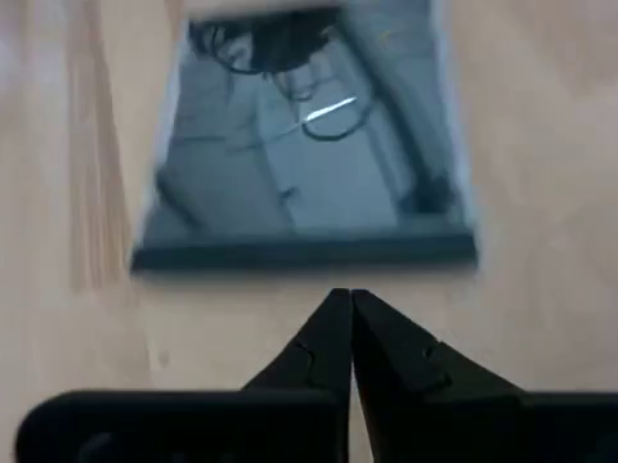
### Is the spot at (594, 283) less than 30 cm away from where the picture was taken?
yes

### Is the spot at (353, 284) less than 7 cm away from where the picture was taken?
no

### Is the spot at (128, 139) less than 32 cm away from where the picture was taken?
yes

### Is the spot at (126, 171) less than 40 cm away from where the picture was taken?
yes

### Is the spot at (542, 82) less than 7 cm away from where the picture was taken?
no

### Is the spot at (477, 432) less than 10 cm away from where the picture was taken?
yes

